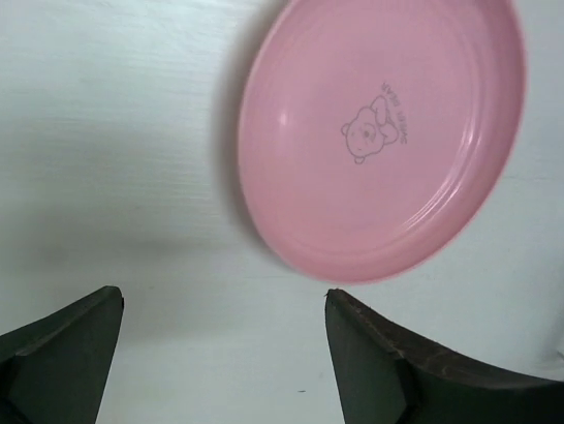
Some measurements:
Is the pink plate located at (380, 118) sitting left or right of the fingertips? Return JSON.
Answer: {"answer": "right"}
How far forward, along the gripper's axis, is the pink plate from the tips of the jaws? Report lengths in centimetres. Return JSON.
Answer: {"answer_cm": 15.0}
